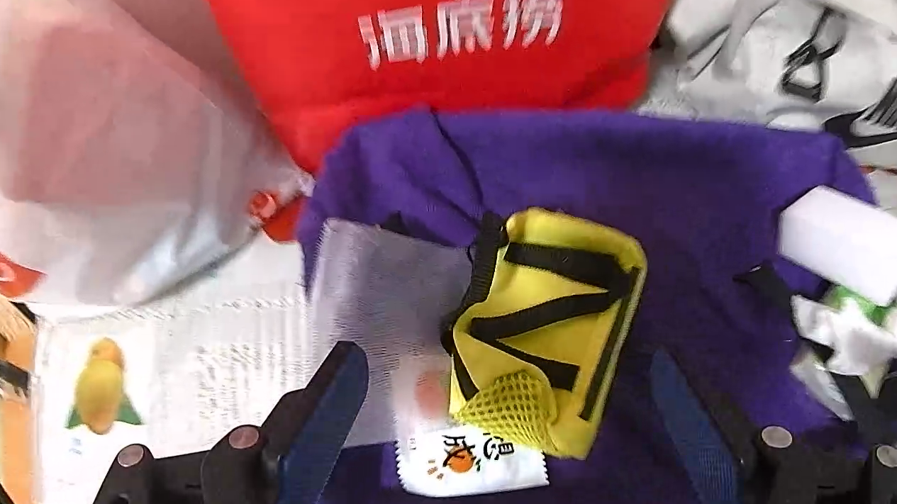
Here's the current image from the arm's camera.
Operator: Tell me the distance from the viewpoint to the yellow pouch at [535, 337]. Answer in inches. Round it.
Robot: 7
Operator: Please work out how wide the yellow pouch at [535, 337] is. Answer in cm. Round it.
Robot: 7
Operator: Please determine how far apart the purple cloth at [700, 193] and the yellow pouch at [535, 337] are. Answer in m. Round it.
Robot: 0.14
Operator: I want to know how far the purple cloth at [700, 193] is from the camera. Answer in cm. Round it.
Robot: 25
